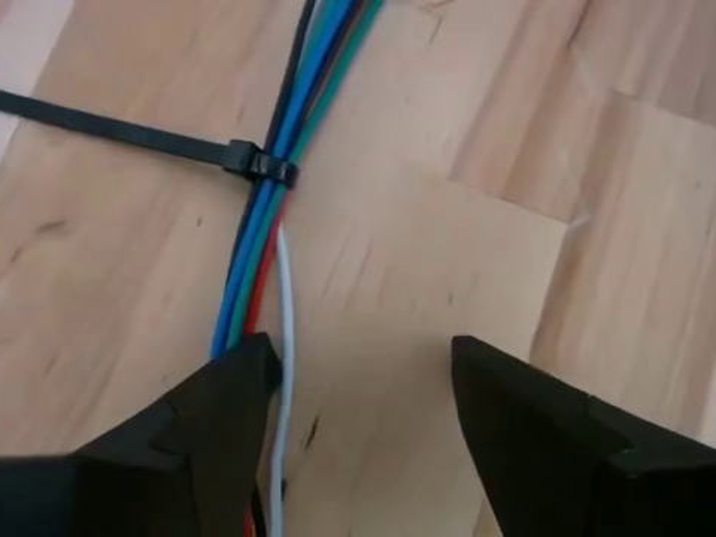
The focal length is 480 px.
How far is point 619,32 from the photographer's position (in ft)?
0.396

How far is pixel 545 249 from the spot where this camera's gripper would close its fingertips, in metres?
0.048

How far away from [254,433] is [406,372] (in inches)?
1.40

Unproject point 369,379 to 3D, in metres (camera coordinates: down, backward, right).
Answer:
(0.024, -0.105, 0.002)

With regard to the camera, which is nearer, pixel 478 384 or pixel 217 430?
pixel 217 430

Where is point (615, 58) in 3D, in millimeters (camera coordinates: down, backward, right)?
(-50, -120, 61)

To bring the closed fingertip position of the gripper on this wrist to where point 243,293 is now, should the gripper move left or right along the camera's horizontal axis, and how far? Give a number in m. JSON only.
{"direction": "left", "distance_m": 0.026}

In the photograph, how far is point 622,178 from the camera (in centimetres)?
11.7

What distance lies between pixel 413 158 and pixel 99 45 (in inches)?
3.05

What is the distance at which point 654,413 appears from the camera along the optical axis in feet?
0.364

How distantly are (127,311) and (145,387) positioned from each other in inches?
0.67

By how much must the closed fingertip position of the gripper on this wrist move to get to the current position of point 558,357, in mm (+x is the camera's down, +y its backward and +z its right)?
(0, 0, 43)

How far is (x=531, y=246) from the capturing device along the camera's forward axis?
112mm

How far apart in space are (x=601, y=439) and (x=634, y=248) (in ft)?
0.215

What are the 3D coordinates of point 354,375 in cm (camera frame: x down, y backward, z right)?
(2.3, -10.5, -0.1)

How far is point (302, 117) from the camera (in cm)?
10.9

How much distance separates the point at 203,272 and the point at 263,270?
0.013 m

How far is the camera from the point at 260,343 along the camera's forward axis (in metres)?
0.097

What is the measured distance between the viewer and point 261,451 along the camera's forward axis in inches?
3.83

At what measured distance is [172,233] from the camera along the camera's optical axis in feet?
0.342

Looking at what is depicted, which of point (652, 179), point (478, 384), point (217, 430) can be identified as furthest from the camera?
point (652, 179)

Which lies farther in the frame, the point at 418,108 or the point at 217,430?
the point at 418,108

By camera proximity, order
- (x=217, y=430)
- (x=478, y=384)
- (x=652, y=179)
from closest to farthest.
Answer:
(x=217, y=430), (x=478, y=384), (x=652, y=179)

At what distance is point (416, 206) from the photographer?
11.1cm

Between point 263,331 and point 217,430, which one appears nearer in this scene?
point 217,430

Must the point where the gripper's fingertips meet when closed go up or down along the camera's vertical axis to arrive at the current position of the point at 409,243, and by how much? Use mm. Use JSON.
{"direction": "up", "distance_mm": 26}
